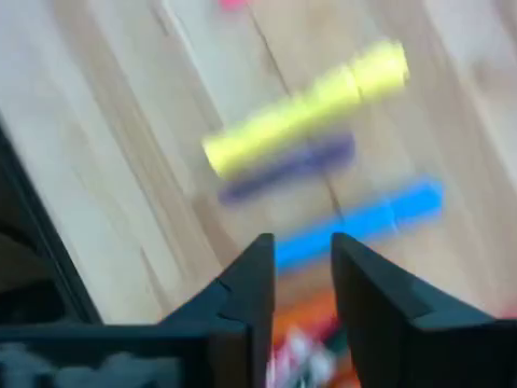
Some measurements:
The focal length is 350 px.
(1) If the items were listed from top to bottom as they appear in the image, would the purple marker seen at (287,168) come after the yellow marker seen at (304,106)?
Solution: yes
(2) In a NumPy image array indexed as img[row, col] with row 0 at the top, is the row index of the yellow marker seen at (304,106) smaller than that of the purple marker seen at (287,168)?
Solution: yes
